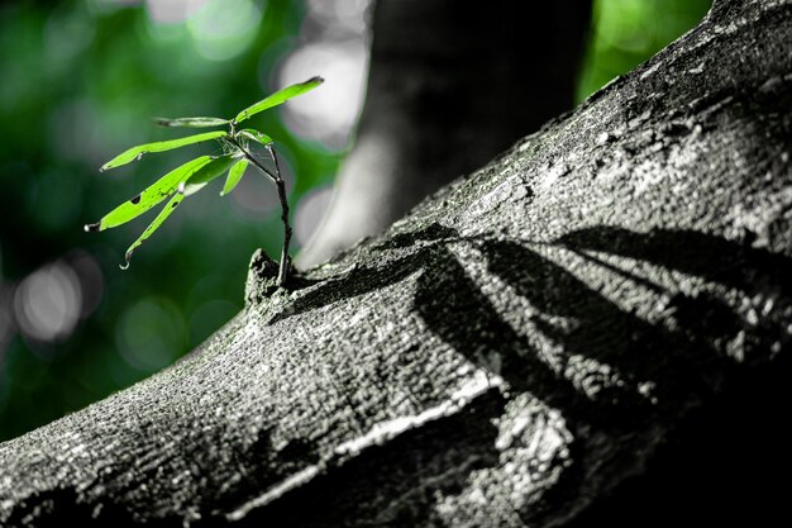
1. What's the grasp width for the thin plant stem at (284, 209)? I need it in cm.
0.3 centimeters
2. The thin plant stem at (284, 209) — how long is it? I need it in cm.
5.7 centimeters
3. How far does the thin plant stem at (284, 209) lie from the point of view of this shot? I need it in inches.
17.8 inches
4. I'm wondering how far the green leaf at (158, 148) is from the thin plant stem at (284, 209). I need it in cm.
5.7 centimeters
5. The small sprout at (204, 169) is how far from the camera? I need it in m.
0.407 meters
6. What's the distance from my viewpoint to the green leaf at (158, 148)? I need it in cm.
42.4 centimeters
